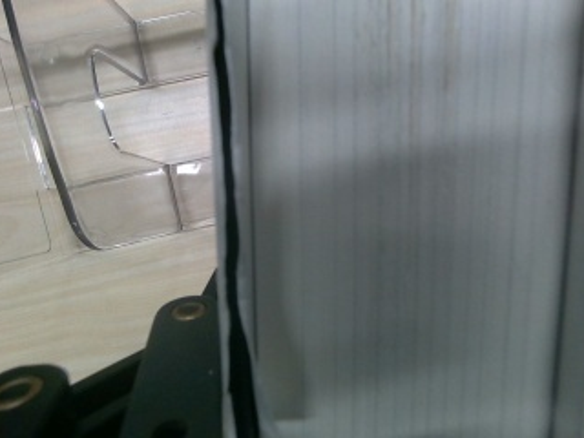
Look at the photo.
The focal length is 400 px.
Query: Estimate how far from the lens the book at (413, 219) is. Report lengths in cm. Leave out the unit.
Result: 5.6
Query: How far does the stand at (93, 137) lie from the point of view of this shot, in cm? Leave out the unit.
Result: 27.4
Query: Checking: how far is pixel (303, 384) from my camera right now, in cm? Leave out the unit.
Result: 6.1
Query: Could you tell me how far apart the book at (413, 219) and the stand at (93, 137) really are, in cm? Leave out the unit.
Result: 27.0
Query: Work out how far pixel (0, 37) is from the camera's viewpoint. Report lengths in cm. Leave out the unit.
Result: 26.8
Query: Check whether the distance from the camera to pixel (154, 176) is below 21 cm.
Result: No
